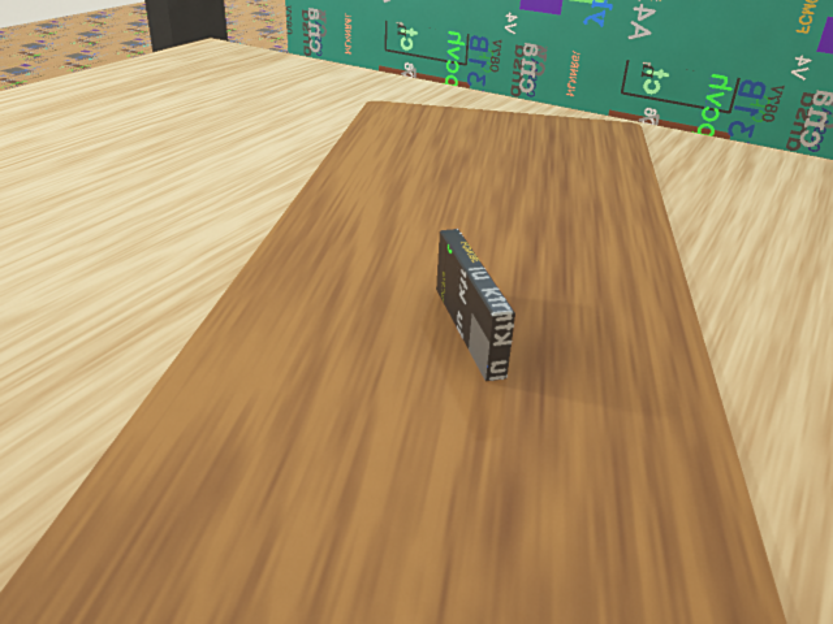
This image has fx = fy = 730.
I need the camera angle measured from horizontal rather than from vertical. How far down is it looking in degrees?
33
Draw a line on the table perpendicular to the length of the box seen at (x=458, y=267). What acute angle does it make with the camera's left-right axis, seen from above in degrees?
16
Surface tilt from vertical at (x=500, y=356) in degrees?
0
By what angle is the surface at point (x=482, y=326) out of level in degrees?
90
